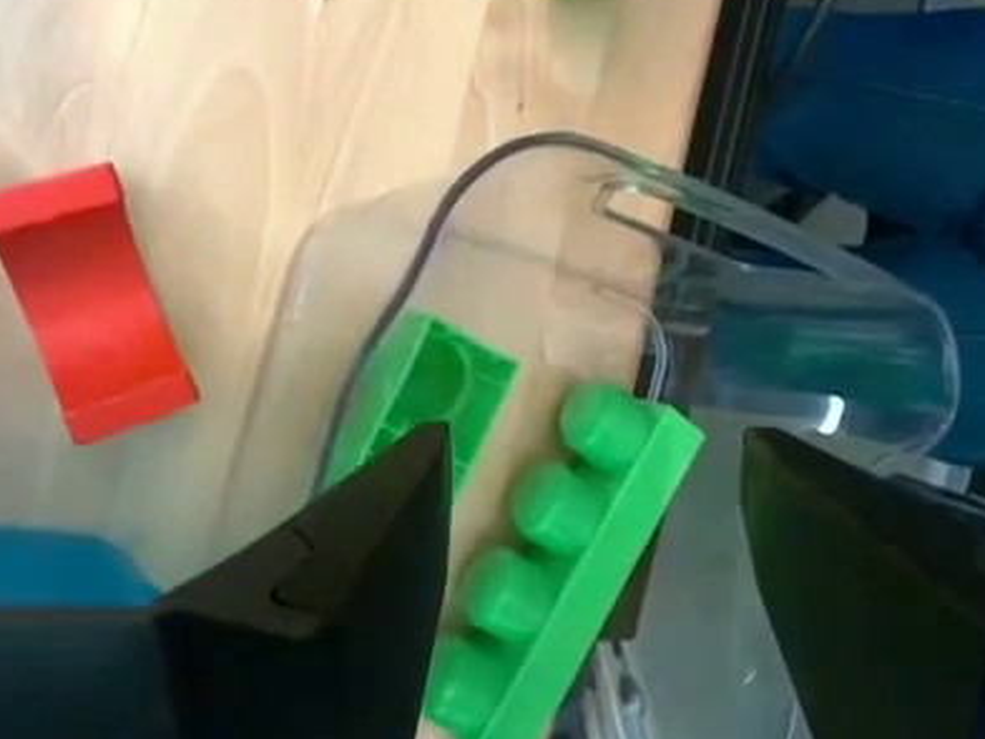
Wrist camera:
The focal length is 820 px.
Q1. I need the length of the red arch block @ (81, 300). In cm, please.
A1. 5.9 cm.

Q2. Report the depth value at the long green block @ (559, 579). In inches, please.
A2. 10.3 in.

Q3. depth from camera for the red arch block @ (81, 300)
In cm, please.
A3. 18.9 cm.

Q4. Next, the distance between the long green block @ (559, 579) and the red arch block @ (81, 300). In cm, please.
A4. 16.2 cm.

